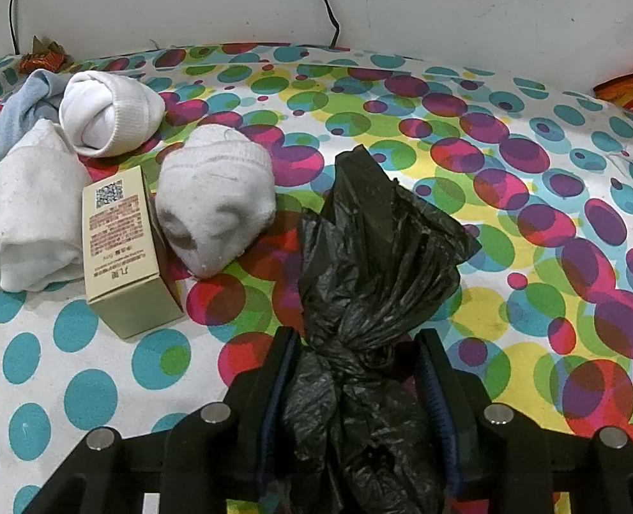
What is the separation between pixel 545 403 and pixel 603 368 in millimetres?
31

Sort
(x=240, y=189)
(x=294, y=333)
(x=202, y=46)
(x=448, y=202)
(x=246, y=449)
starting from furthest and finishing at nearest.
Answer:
(x=202, y=46)
(x=448, y=202)
(x=240, y=189)
(x=294, y=333)
(x=246, y=449)

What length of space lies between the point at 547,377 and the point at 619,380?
3.3cm

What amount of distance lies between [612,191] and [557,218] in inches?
2.01

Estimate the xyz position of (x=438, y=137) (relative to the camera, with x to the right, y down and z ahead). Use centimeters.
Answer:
(6.5, -6.4, 19.6)

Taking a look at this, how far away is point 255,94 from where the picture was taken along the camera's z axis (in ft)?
0.76

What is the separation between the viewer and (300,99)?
22.4cm

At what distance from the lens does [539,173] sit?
0.18m

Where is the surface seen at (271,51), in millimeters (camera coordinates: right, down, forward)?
(-36, -151, 261)

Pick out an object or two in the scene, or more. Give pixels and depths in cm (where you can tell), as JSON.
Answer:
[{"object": "tall beige box", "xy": [121, 249], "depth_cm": 12.5}, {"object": "grey-white rolled sock", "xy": [216, 202], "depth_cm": 13.1}, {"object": "crumpled black plastic bag", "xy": [379, 253], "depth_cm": 10.4}, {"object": "blue sock", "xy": [21, 107]}]

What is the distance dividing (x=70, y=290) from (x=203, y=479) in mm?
128

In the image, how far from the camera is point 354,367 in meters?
0.09

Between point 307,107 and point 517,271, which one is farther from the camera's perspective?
point 307,107

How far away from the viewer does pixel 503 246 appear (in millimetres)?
151

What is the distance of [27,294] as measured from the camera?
0.491 feet

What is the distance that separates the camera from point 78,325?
14.0cm

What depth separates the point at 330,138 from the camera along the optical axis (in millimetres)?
199

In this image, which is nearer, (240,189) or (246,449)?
(246,449)
